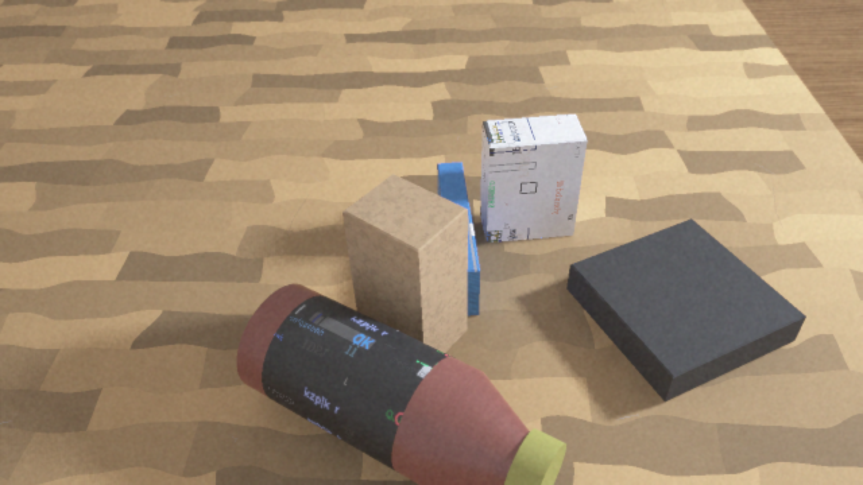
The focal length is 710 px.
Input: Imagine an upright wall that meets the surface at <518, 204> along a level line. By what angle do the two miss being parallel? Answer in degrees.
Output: 0°
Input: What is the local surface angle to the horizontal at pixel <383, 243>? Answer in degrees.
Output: 90°
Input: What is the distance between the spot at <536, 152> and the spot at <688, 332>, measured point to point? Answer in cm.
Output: 11.9 cm
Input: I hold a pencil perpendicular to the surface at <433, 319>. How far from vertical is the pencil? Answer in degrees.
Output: 90°
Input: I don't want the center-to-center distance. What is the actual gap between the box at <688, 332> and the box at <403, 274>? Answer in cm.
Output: 6.2 cm
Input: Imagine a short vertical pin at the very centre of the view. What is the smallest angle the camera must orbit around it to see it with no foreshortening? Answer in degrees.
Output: 43°
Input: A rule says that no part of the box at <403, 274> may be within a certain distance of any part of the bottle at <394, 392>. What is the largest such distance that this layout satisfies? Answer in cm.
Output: 0.7 cm
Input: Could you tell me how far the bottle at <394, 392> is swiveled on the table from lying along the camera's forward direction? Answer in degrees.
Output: 56°
